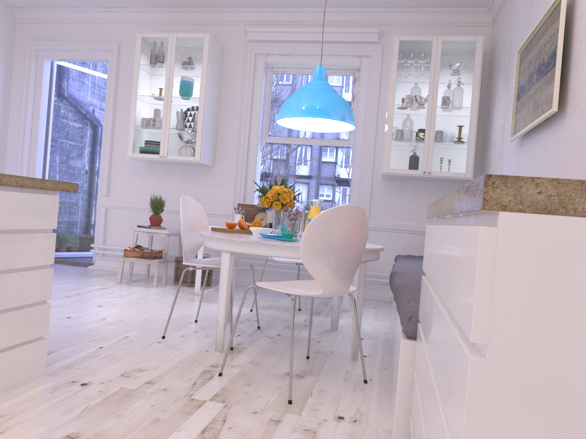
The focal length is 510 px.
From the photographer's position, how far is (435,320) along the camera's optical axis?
1084mm

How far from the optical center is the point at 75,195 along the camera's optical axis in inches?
256

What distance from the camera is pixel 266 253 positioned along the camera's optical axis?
2.63m

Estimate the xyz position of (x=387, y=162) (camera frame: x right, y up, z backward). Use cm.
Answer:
(88, 54, -476)

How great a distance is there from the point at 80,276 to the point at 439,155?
3.68 metres

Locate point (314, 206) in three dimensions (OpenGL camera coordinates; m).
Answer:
(0.14, 0.09, -3.32)

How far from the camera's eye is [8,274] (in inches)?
77.7

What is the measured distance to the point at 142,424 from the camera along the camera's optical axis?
1.77 meters

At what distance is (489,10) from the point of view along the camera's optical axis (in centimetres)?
490

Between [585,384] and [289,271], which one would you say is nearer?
[585,384]

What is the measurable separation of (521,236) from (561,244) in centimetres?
5

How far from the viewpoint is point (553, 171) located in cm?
267

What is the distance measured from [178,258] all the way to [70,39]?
9.68 ft

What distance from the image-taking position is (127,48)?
18.7 feet

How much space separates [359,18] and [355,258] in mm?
3690

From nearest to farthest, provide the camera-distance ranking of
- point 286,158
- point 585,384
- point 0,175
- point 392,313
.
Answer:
1. point 585,384
2. point 0,175
3. point 392,313
4. point 286,158

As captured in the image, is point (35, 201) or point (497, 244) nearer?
point (497, 244)

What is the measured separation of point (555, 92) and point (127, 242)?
456cm

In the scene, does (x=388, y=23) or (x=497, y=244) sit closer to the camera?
(x=497, y=244)

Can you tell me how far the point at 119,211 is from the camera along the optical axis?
5.71 m

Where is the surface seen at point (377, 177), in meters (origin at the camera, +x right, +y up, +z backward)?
(0.86, 0.43, -5.16)

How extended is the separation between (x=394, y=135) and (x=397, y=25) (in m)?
1.25

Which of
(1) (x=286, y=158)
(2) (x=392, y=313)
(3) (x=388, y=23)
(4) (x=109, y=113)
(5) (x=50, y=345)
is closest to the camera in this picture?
(5) (x=50, y=345)
